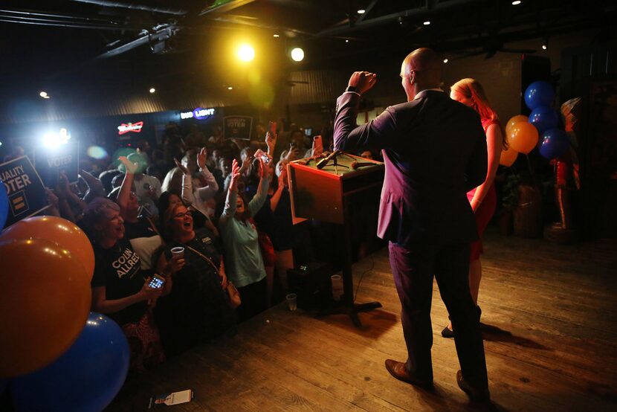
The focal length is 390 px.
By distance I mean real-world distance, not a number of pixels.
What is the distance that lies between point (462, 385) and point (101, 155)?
29.4 ft

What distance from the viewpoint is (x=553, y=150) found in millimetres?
4441

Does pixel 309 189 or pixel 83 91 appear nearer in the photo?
pixel 309 189

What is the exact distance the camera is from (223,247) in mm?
3225

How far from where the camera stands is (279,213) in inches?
145

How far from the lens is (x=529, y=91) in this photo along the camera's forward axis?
16.0 ft

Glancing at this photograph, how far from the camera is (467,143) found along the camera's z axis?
1.86m

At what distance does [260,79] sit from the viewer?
872cm

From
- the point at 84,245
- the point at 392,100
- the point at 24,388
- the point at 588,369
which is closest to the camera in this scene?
the point at 24,388

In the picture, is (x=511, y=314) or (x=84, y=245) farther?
(x=511, y=314)

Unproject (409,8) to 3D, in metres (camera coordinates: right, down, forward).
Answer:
(1.96, -3.81, 7.51)

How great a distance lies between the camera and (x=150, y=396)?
240 cm

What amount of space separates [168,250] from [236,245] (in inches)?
23.9

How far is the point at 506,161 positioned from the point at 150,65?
964 cm

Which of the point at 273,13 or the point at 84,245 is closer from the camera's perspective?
the point at 84,245

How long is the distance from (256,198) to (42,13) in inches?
131

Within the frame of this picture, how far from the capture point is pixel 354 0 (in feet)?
22.1

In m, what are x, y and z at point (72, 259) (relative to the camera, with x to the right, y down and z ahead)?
(-0.83, 0.19, 1.37)

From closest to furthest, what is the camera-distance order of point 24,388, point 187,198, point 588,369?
point 24,388 → point 588,369 → point 187,198

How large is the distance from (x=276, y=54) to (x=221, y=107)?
5.15 metres

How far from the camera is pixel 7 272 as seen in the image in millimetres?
1191

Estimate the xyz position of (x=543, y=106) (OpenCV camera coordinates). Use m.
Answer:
(2.87, -1.21, 4.76)

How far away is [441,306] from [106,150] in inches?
402
